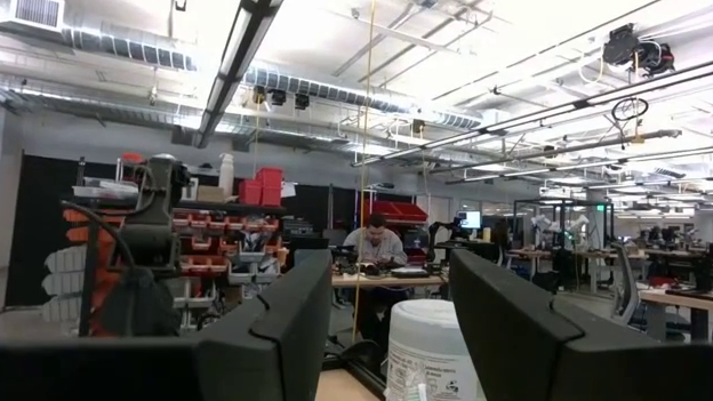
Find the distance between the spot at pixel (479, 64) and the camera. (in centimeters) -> 384.6
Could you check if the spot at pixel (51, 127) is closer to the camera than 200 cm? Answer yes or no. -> no
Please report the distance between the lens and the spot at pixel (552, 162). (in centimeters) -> 518.8
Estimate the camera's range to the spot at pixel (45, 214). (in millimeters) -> 3399
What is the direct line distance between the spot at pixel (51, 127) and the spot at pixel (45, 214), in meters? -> 1.357
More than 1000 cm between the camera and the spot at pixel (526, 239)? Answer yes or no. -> no
